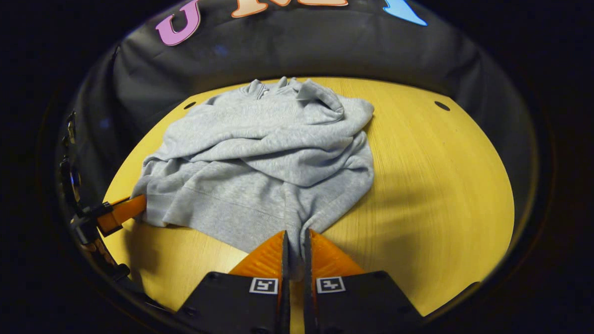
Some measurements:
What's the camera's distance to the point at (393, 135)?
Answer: The camera is 0.216 metres from the point at (393, 135).
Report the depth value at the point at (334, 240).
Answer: The camera is 0.127 metres from the point at (334, 240).
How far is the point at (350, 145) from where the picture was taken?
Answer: It's roughly 0.181 metres from the lens.
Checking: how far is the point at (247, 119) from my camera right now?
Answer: 0.215 metres, roughly.
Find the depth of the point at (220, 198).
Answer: 0.158 metres.
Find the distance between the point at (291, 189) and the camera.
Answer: It's roughly 0.154 metres from the lens.
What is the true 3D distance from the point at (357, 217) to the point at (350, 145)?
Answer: About 0.094 metres apart.
